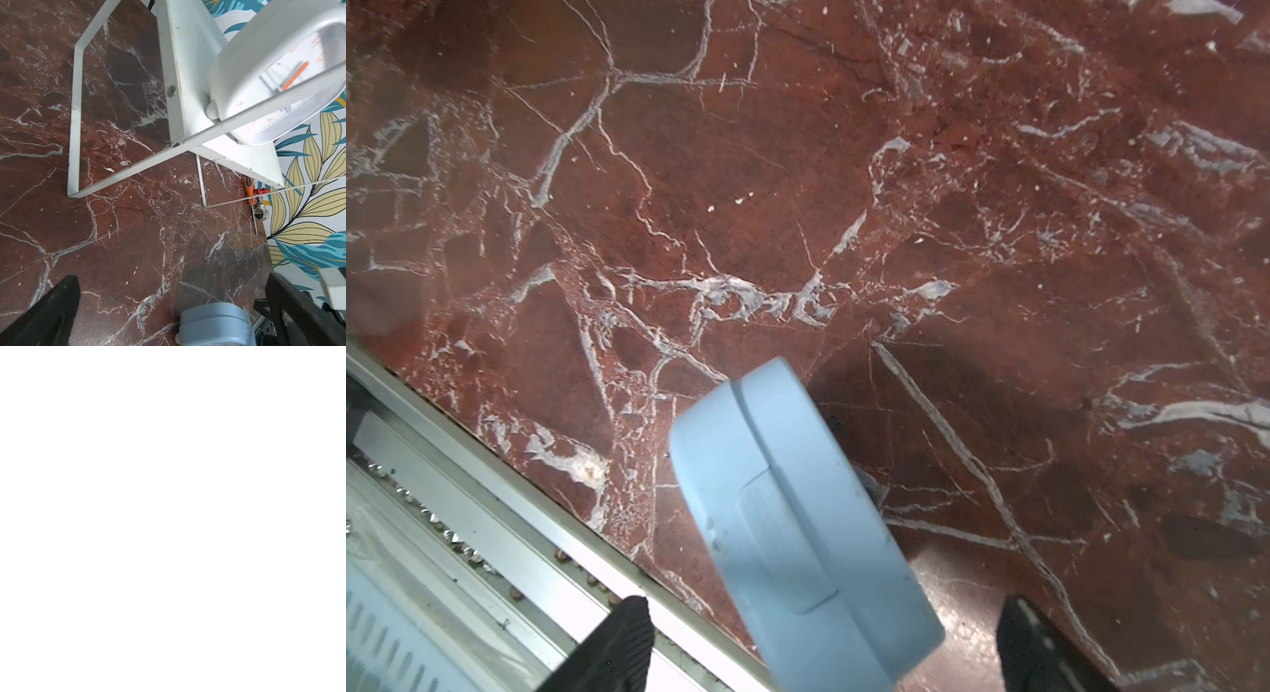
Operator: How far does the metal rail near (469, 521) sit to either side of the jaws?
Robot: Left 19.3 cm
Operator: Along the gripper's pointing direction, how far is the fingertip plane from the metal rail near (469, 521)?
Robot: 11.9 cm
